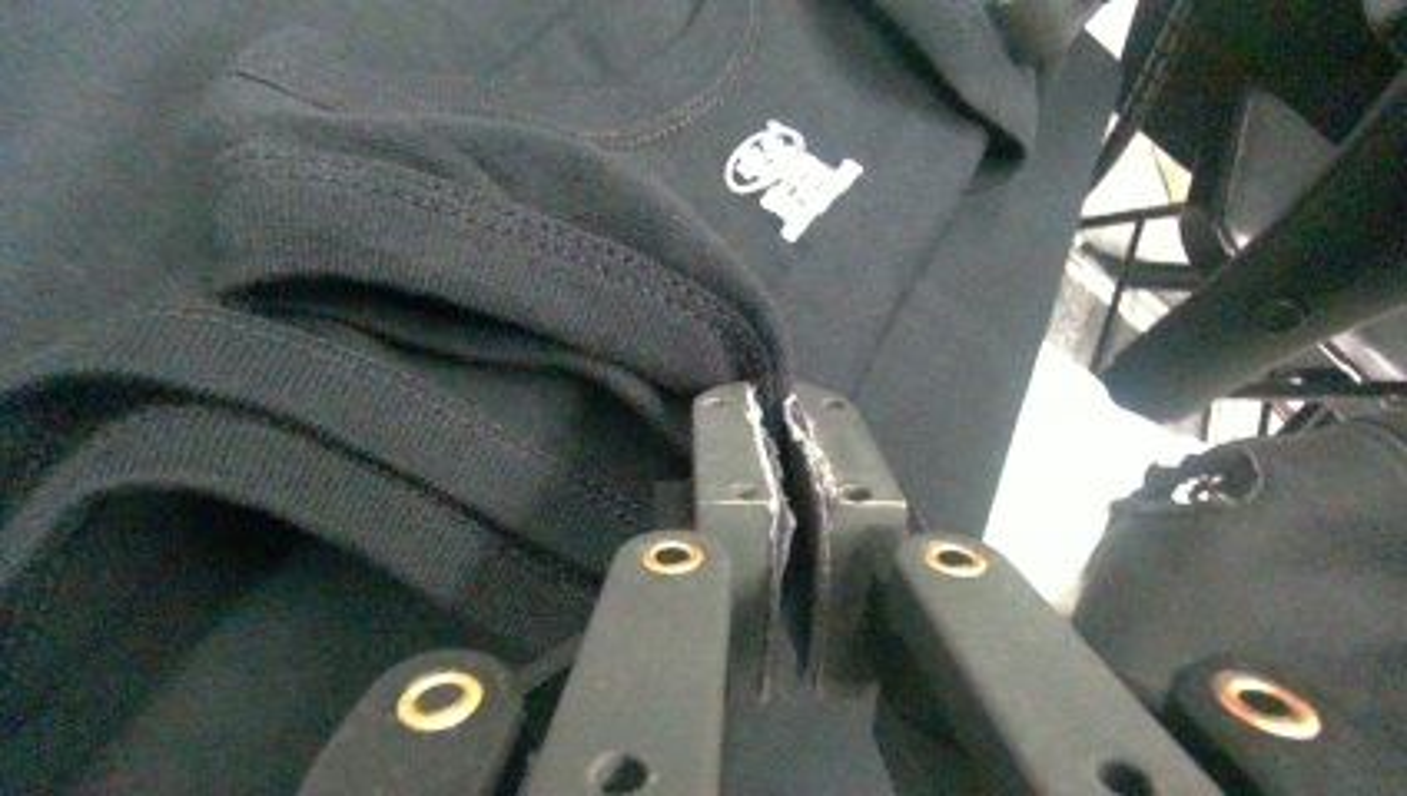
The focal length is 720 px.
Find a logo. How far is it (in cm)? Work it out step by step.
Pixel: (794, 170)
Edge pixels: (752, 136), (827, 206)
Span in the image = √((827 − 752)² + (206 − 136)²) = 103 px
True span ≈ 2.4 cm
Depth = focal length × true span ÷ span in the image = 720 × 2.4 ÷ 103 = 16.8 cm
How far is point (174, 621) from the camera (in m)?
0.100
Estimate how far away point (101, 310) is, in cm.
10.9
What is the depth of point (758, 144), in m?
0.166
